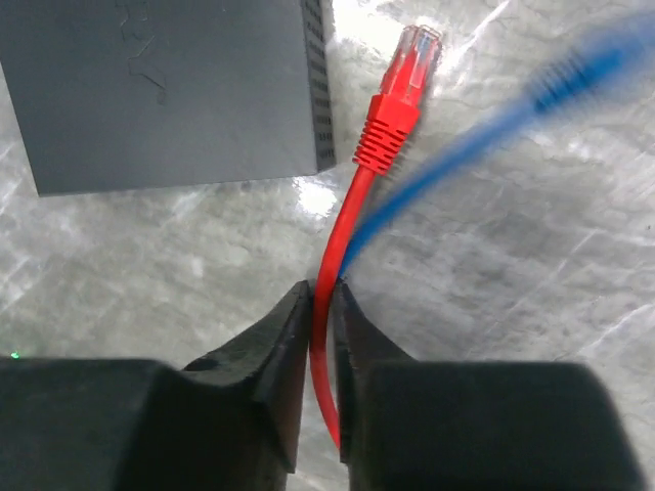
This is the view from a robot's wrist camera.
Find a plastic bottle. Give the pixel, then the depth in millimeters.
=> not in this picture
Give the pixel coordinates of a plug.
=> <401, 92>
